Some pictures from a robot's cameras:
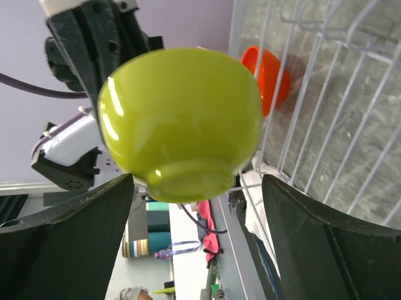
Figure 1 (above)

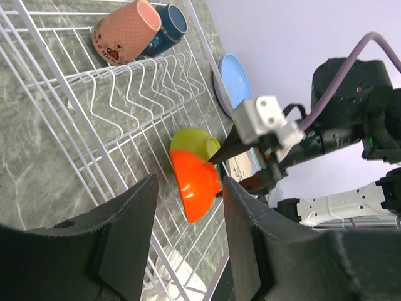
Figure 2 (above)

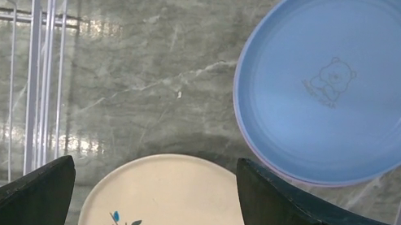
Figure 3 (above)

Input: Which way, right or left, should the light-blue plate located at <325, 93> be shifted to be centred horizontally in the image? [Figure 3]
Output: Left
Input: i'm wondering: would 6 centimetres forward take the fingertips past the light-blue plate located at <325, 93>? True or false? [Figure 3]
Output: False
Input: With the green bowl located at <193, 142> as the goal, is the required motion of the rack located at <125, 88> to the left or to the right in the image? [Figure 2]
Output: Right
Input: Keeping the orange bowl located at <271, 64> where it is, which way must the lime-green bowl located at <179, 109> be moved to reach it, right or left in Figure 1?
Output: Right
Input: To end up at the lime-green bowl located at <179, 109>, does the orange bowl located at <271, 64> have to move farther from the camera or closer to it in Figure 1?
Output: Closer
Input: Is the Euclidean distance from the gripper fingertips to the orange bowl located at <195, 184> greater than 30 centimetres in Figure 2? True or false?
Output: False
